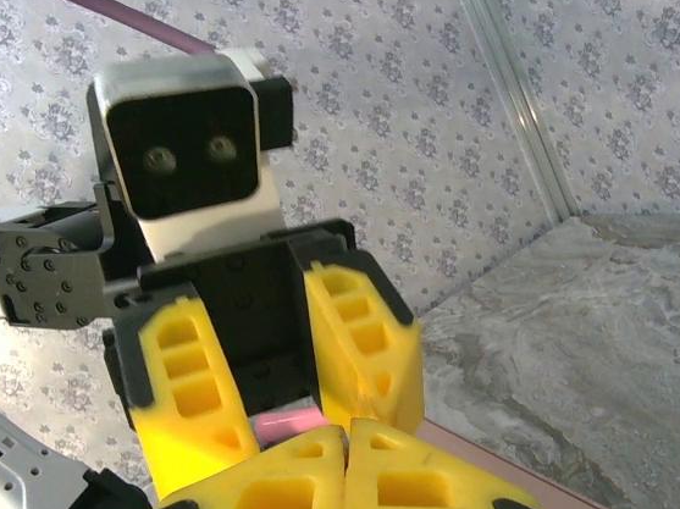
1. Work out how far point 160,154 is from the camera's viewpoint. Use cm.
The camera is 14.2 centimetres from point 160,154.
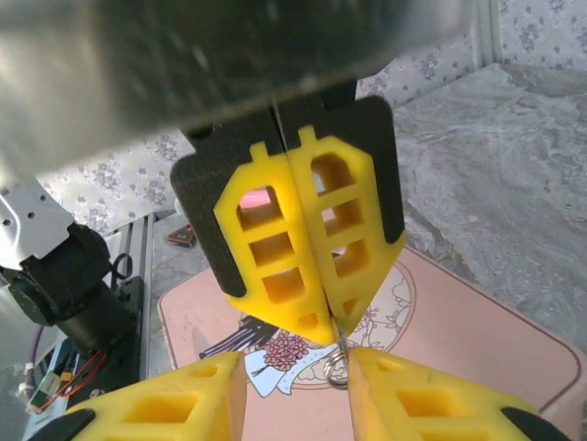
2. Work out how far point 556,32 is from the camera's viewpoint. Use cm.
The camera is 62.9 centimetres from point 556,32.
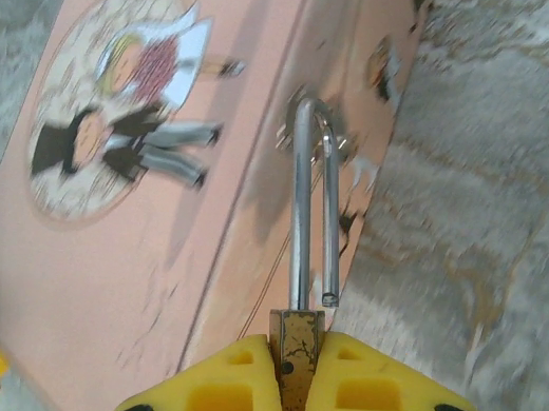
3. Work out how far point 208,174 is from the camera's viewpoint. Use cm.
The camera is 13.1 centimetres from point 208,174.
